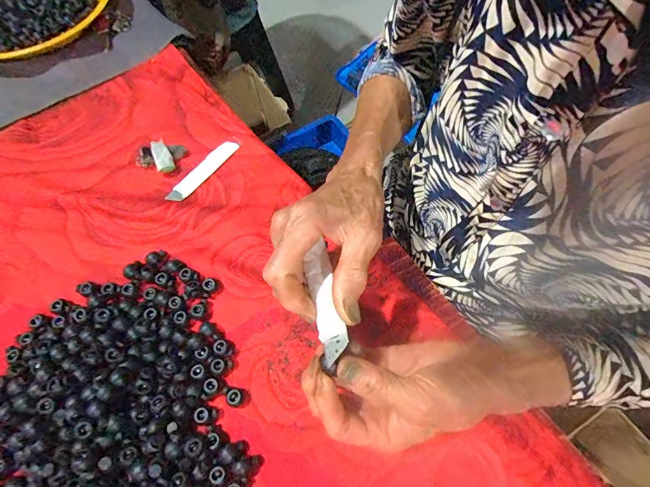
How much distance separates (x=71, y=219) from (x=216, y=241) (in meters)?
0.161

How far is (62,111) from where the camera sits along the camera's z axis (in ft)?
1.511

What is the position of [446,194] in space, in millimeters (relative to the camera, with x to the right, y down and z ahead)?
(114, -46, 336)

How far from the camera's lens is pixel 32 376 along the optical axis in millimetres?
289

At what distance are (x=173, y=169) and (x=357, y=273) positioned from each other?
278mm

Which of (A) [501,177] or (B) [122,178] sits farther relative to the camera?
(B) [122,178]

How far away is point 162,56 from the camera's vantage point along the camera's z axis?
0.495 m

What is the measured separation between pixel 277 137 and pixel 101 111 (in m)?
0.353

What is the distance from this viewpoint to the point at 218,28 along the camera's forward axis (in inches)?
29.85

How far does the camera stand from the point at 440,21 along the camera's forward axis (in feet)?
0.930

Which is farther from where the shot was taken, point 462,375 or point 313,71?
point 313,71

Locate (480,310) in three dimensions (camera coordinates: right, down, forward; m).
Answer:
(0.157, 0.068, 0.359)

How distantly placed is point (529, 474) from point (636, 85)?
26.9 cm

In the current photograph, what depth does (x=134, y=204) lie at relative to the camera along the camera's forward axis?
38.7cm

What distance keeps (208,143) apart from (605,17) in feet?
1.242

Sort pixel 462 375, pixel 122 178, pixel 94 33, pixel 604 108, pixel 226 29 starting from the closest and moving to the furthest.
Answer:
pixel 604 108
pixel 462 375
pixel 122 178
pixel 94 33
pixel 226 29

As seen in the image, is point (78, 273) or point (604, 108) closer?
point (604, 108)

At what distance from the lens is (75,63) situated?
0.514 meters

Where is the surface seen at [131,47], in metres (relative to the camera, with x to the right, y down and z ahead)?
(-0.313, -0.317, 0.578)

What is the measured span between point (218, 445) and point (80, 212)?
282mm

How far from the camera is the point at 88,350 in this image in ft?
0.975

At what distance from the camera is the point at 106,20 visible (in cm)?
53.0

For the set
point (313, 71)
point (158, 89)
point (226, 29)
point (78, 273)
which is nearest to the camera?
point (78, 273)
